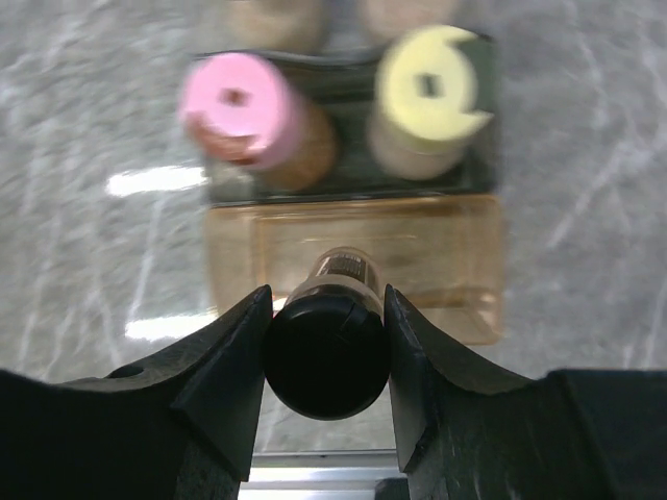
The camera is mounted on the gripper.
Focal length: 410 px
(1) how far between the spot at pixel (167,83) and the spot at pixel (501,355)
Answer in mm. No need to be exact.
Solution: 305 millimetres
(2) How far does the spot at pixel (236,271) lie from the point of view of this shot in mm? No need to be exact.
Solution: 298 millimetres
(3) Estimate the distance between the camera and the spot at pixel (548,307). Answer in mm. No need to be exact.
Solution: 276 millimetres
(4) i need the depth for the spot at pixel (604,326)
Answer in mm. No need to be exact.
Solution: 273 millimetres
(5) Is the gap between the camera and the spot at pixel (501,355) smaller than 100 millimetres? (Y/N)
Solution: N
(6) How far does the spot at pixel (453,316) lie from the point of view of this shot in mm? No need to be exact.
Solution: 284 millimetres
(7) Checking: how far is the spot at pixel (522,53) from my camera right now in mm? No need to be exact.
Solution: 265 millimetres
